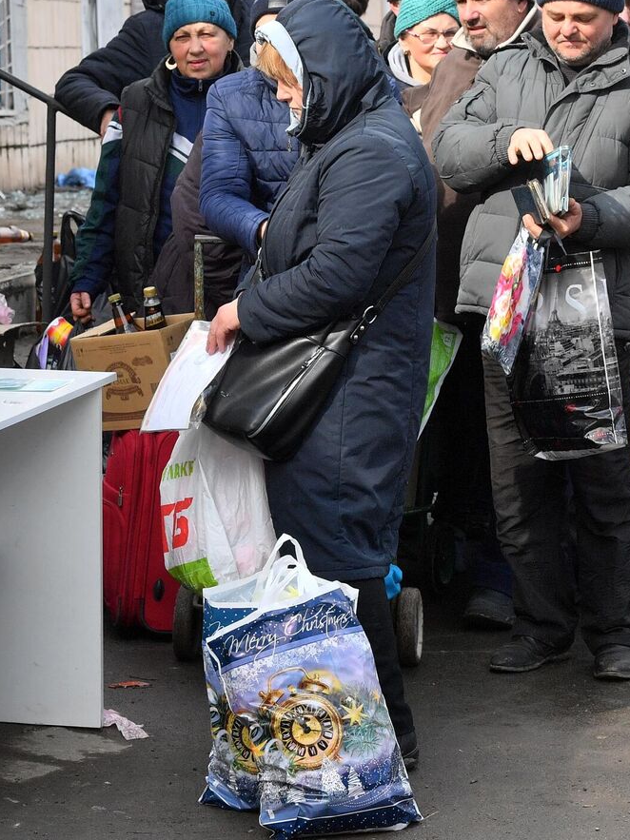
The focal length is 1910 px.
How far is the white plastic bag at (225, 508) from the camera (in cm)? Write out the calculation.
Opposite edges: (197, 423), (197, 592)
Actual size ≈ 40.4 cm
Size in pixels = 592 − 423 = 169 px
Depth = focal length × actual size ÷ size in pixels = 1910 × 40.4 ÷ 169 = 456.6 cm
